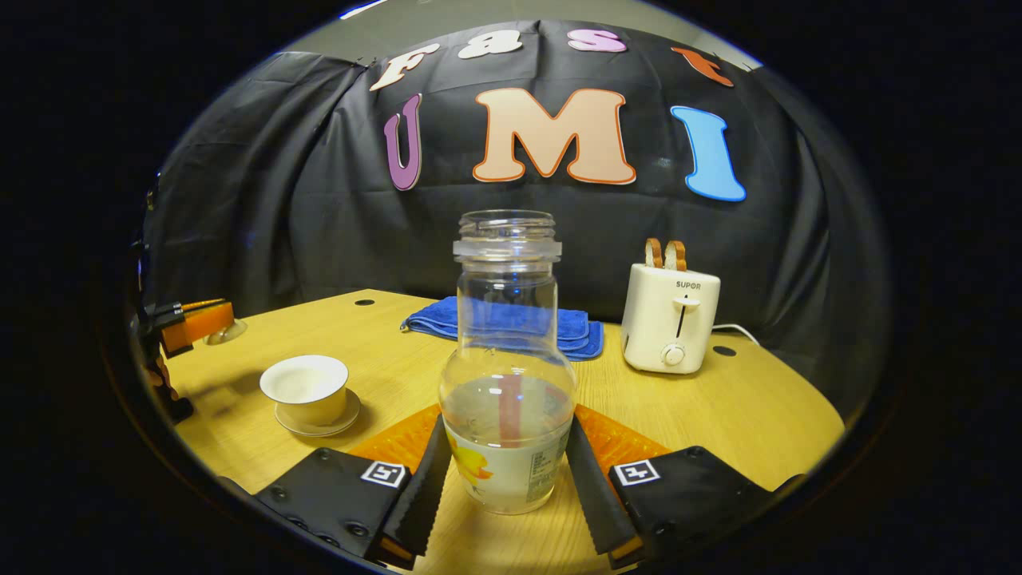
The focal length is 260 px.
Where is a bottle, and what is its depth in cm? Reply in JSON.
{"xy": [509, 384], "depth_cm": 9.0}
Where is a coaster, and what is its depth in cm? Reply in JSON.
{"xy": [331, 426], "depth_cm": 15.8}
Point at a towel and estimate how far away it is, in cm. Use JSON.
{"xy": [505, 318], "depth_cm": 9.1}
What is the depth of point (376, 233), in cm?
70.0
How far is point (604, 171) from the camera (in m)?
0.459
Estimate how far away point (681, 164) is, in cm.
39.4
